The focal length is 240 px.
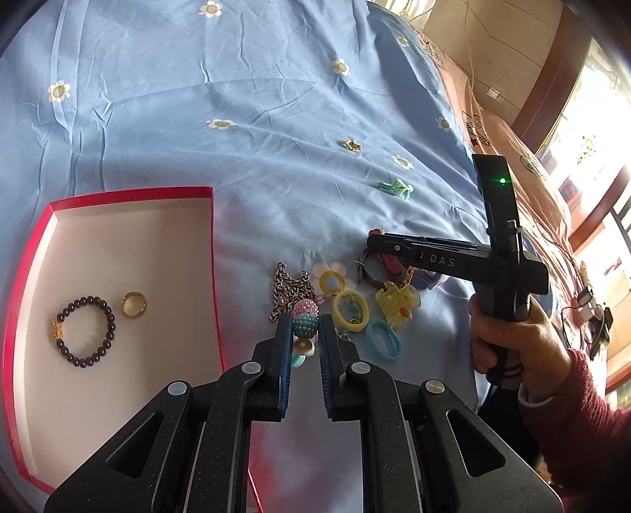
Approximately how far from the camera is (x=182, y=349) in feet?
0.51

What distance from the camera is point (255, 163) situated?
10.91 inches

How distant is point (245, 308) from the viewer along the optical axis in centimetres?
19.1

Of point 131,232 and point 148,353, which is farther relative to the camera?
point 131,232

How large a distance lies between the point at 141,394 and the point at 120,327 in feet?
0.19

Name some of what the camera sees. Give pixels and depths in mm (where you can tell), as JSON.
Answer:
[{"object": "gold ring", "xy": [134, 313]}, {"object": "box", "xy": [177, 253], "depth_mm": 201}, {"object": "dark bead bracelet", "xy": [113, 326]}, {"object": "silver chain", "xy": [291, 287]}, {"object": "blue hair tie", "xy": [382, 341]}, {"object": "colourful bead bracelet", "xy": [305, 313]}]

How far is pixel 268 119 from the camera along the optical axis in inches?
14.41

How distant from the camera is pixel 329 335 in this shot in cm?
9.9

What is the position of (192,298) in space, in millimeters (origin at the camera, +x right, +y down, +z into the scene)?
(-91, 32, 182)

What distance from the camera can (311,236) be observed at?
0.829 ft

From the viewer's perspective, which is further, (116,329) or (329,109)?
(329,109)

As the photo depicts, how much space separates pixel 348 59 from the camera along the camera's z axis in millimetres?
437

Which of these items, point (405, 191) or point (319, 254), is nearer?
point (319, 254)

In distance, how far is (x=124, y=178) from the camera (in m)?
0.23

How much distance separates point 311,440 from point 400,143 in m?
0.61

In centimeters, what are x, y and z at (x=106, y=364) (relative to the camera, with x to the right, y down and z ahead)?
(-15.1, 8.0, 12.6)

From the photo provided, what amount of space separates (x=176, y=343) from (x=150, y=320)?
3.0 cm

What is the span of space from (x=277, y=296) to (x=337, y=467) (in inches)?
5.82
